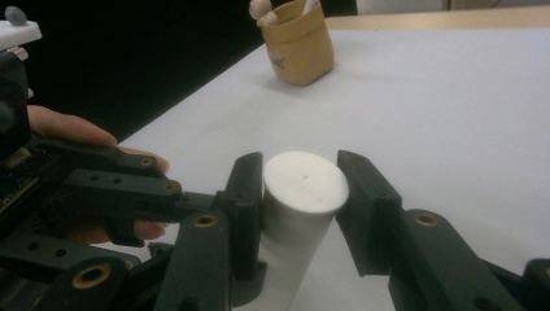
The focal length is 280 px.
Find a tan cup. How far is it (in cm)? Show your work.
Pixel: (300, 51)
Endpoints: (269, 52), (329, 34)
Size in the image = sqrt((329 - 269)^2 + (52 - 34)^2) = 63 px
Physical size ≈ 7.2 cm
Depth = focal length * physical size / size in the image = 280 * 7.2 / 63 = 32.0 cm
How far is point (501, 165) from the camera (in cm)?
17.8
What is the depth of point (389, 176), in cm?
20.2
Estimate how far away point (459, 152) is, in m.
0.196
